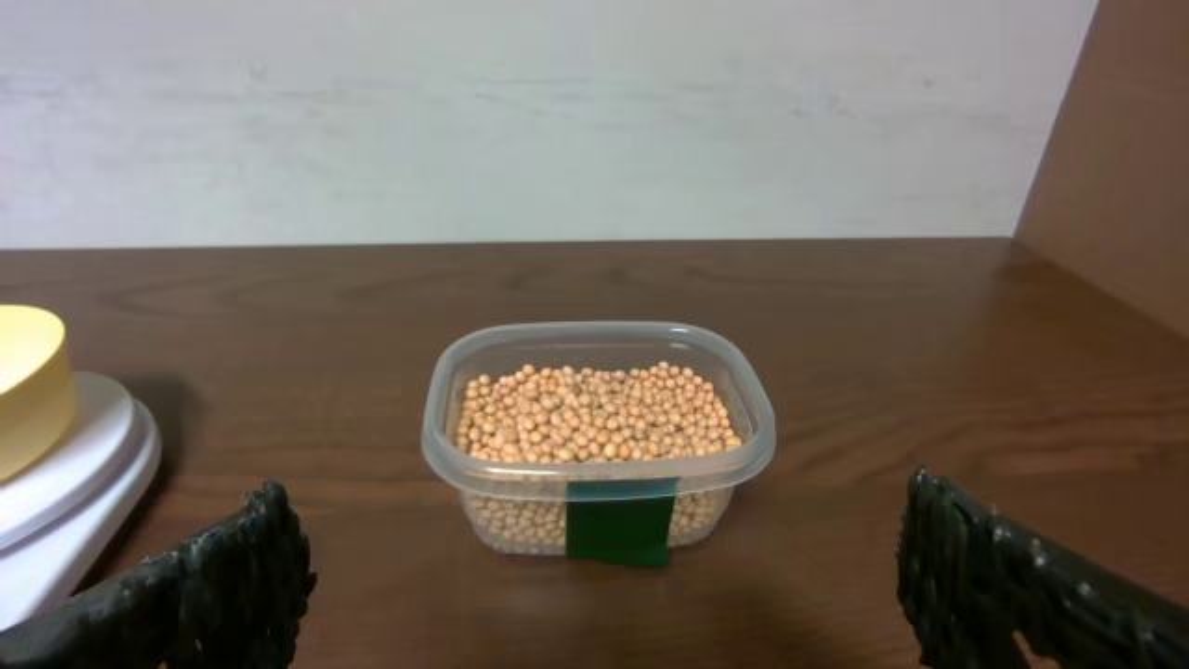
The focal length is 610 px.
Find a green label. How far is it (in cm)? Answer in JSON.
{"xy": [617, 530], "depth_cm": 27.4}
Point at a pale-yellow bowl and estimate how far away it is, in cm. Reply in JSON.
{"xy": [34, 361], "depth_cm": 27.6}
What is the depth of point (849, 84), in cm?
57.2
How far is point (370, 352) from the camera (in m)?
0.439
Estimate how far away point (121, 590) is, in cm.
6.6
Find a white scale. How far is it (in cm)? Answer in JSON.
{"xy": [67, 500], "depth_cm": 27.0}
